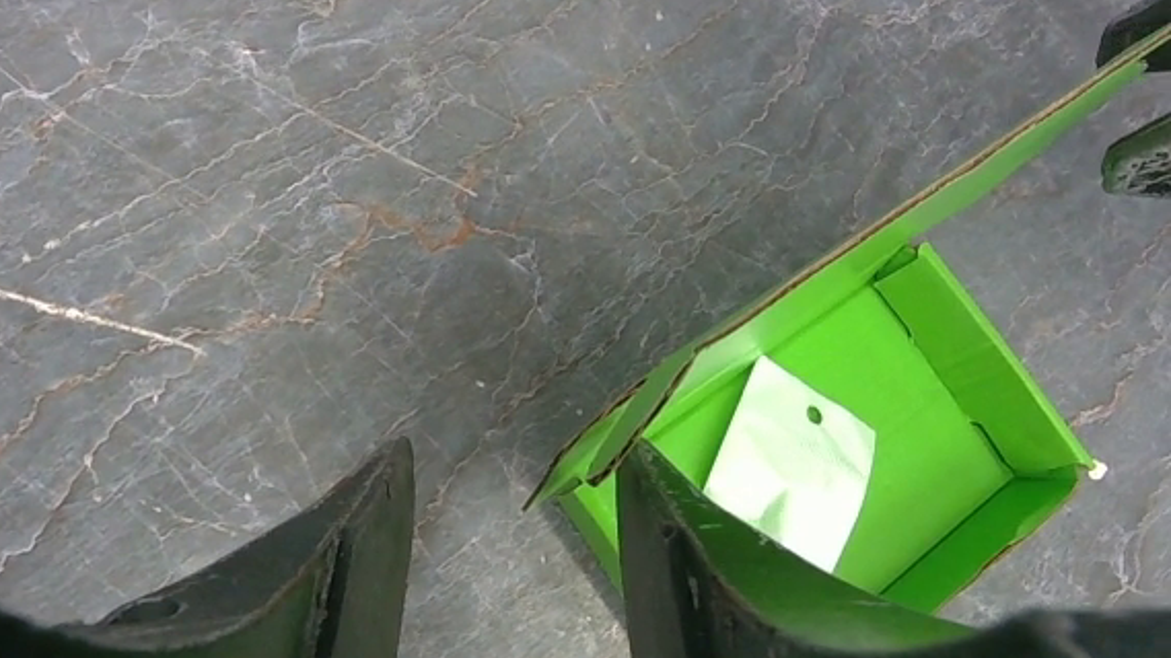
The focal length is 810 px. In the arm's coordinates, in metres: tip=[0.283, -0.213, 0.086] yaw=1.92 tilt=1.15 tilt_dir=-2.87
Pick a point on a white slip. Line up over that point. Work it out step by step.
White slip: pixel (791, 459)
Spot straight below the gripper: (473, 503)
Error right in the image ≈ 0.091 m
Error up in the image ≈ 0.013 m
Image right, in the arm's axes = (cos(yaw), sin(yaw)) = (cos(1.92), sin(1.92)) = (-0.342, 0.940)
Image up, in the arm's axes = (-sin(yaw), cos(yaw)) = (-0.940, -0.342)
Move = error right × image right + error up × image up = 0.091 × (-0.342, 0.940) + 0.013 × (-0.940, -0.342) = (-0.043, 0.081) m
Goal = tip + move = (0.283, -0.213) + (-0.043, 0.081) = (0.240, -0.132) m
Distance to move = √((-0.043)² + 0.081²) = 0.092 m
Already lined up (within 0.02 m)? 0.092 ≥ 0.02, so no
